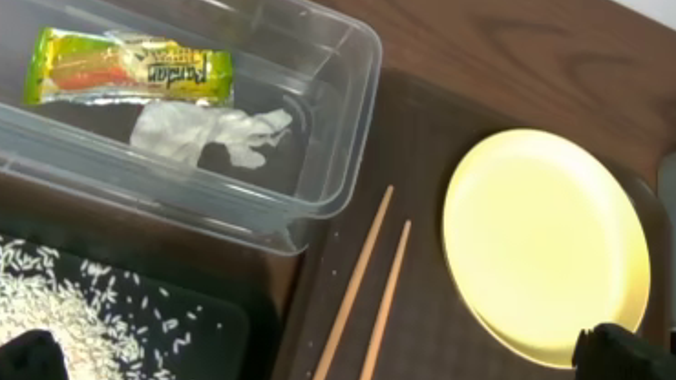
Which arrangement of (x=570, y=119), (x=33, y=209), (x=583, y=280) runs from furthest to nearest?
(x=570, y=119) → (x=583, y=280) → (x=33, y=209)

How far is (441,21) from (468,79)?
6.0 centimetres

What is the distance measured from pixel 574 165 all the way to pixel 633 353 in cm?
45.4

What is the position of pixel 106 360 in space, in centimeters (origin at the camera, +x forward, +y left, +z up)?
(35.8, 13.9, -10.2)

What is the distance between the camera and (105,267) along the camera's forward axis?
37.3 centimetres

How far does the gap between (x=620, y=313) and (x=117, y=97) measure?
1.361 ft

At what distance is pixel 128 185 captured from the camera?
1.232 feet

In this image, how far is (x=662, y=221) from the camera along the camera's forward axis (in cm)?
52.4

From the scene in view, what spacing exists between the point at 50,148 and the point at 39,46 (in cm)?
8.2

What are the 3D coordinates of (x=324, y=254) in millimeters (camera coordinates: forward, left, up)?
(423, 10, -45)

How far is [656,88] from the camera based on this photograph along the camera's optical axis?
1.940 ft

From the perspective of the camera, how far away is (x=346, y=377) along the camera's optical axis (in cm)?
40.2

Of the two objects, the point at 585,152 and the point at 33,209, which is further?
the point at 585,152

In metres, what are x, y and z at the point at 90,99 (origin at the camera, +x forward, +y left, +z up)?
(0.388, 0.167, 0.061)

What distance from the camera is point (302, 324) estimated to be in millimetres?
403

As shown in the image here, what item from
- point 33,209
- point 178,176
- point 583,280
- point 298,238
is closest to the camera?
point 178,176

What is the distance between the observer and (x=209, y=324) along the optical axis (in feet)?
1.26

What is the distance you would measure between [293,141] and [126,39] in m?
0.14

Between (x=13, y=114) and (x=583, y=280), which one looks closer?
(x=13, y=114)

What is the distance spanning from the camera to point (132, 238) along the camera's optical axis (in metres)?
0.38

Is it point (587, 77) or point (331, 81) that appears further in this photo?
point (587, 77)

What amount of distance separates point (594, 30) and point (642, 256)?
0.766 feet

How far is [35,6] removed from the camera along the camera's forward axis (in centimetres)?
40.4
